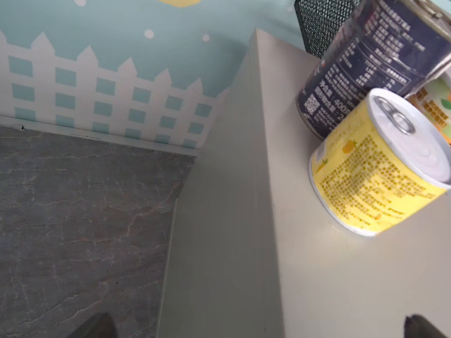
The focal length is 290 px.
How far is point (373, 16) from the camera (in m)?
0.193
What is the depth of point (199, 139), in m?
0.665
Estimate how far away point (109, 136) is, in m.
0.587
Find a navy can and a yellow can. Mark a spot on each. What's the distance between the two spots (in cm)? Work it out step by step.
Navy can: pixel (386, 52), depth ≈ 19.3 cm
Yellow can: pixel (383, 165), depth ≈ 16.7 cm
Gap in the image plane ≈ 7.1 cm
Depth gap = 19.3 − 16.7 = 2.6 cm
Straight-line distance = √(gap in the image plane² + depth gap²) = √(7.1² + 2.6²) = 7.6 cm
